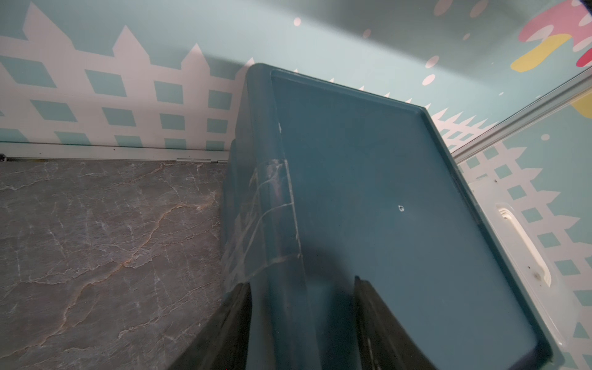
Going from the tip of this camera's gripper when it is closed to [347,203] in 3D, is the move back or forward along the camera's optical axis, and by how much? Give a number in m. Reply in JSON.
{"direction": "forward", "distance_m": 0.029}

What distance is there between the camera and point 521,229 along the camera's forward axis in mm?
382

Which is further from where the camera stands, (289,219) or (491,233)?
(491,233)

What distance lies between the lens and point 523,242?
0.367 m

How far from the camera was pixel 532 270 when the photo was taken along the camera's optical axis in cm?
34.0

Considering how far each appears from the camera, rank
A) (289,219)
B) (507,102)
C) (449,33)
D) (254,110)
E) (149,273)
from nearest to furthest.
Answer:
(289,219) < (254,110) < (149,273) < (449,33) < (507,102)

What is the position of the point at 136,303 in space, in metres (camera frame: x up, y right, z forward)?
(-0.128, -0.180, 0.228)

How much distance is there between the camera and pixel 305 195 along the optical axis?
4.45 inches

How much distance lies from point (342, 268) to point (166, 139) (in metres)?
0.336

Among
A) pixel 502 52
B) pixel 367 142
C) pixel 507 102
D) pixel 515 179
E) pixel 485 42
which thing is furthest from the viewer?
pixel 515 179

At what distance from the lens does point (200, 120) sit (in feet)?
1.017

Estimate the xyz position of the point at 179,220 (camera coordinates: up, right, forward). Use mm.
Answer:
(-53, -163, 281)

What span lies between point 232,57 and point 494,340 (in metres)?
0.325

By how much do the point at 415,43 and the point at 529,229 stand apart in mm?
584

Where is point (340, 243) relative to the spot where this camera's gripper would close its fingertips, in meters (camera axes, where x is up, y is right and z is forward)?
(0.019, 0.022, 0.013)

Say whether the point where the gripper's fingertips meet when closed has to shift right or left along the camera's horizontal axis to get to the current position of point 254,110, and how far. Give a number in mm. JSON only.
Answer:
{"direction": "left", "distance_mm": 27}

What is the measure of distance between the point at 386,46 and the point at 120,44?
1.026 feet

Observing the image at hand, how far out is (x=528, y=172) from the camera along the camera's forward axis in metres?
0.537

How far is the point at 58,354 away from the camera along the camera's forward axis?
19.2 centimetres

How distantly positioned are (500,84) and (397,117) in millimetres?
406

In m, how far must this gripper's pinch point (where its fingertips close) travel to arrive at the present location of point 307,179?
0.056

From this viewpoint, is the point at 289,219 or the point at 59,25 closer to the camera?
the point at 289,219

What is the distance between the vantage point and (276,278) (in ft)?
0.269

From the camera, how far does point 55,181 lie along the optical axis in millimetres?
246

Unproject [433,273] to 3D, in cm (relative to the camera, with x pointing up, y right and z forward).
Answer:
(-5.5, 8.5, 13.0)

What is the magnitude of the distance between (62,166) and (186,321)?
0.771ft

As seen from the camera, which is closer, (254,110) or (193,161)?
(254,110)
